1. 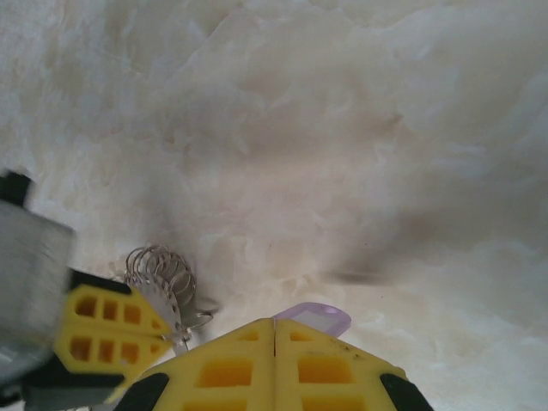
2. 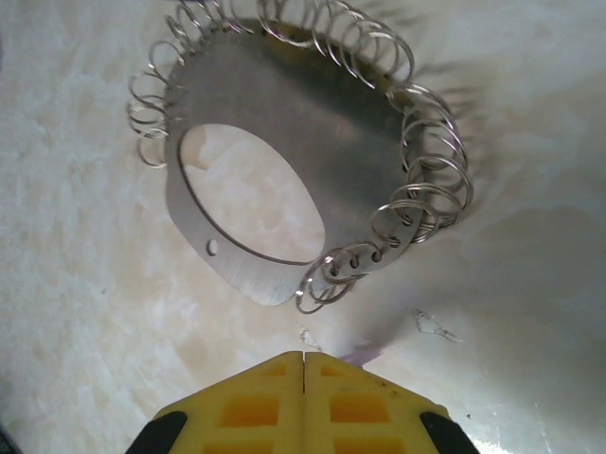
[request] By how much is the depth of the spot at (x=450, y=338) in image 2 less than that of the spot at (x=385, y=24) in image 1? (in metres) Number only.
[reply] 0.032
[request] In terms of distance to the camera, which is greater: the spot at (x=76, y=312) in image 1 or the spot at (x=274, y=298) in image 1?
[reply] spot at (x=274, y=298) in image 1
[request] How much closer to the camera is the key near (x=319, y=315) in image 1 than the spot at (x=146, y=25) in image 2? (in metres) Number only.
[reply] 0.086
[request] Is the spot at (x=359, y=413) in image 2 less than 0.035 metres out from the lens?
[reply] No.
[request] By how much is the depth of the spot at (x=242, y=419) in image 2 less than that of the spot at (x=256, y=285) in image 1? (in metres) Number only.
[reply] 0.114
